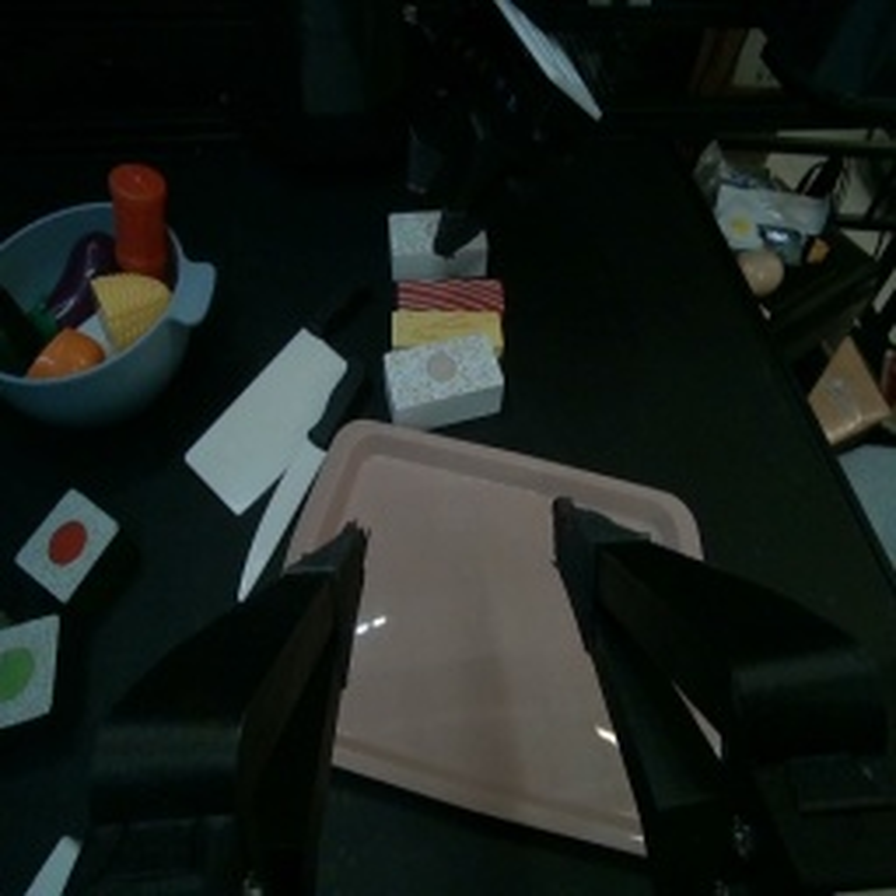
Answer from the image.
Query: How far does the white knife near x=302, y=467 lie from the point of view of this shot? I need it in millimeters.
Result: 340
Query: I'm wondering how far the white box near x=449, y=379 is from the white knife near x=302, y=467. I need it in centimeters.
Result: 10.2
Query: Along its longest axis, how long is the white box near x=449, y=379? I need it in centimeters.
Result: 7.2
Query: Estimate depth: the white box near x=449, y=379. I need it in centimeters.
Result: 35.8
